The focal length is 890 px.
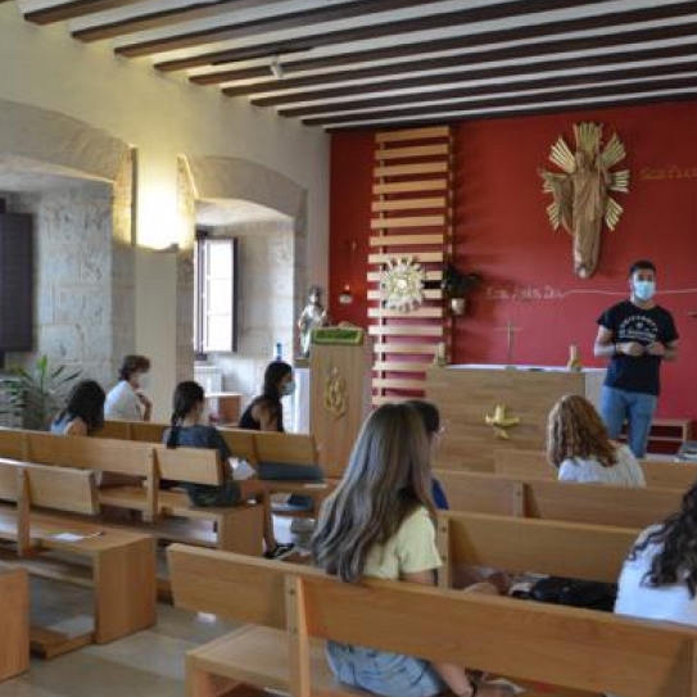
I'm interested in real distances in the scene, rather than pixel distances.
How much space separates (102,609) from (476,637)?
231cm

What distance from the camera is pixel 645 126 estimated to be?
8873mm

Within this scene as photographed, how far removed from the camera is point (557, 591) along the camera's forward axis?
3061 mm

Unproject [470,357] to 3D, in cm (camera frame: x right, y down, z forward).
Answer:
(135, 10, 985)

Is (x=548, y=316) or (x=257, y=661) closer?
(x=257, y=661)

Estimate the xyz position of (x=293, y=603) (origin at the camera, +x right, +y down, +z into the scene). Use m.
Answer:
(-0.13, 0.60, 2.09)

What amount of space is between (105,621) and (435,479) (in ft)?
5.04

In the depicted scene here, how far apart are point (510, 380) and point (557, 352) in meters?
2.19

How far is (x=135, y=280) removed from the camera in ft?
26.0

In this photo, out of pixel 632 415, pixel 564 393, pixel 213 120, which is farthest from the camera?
pixel 213 120

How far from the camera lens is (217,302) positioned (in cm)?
1060

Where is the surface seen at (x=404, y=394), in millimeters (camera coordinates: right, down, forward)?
(651, 533, 10271)

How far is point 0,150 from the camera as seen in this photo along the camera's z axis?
261 inches

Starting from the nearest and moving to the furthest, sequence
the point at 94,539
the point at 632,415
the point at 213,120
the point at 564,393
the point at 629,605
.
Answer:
the point at 629,605 < the point at 94,539 < the point at 632,415 < the point at 564,393 < the point at 213,120

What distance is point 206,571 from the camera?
228 centimetres

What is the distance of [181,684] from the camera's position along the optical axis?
10.9 ft

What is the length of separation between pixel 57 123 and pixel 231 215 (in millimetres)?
3072

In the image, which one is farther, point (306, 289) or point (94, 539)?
point (306, 289)

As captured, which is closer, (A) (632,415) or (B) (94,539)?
(B) (94,539)

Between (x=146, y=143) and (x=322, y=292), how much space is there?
113 inches

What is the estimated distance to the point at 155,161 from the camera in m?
8.03

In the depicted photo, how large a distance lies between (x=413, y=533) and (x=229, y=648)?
716mm

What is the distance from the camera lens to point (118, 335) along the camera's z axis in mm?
7779
